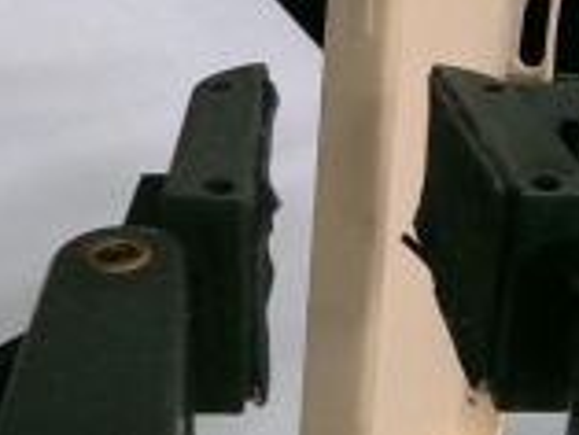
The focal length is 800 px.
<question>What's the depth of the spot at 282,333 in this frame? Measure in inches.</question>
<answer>About 13.6 inches.</answer>
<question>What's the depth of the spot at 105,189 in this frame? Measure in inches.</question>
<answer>About 13.1 inches.</answer>
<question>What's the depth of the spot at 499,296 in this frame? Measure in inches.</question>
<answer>About 3.0 inches.</answer>
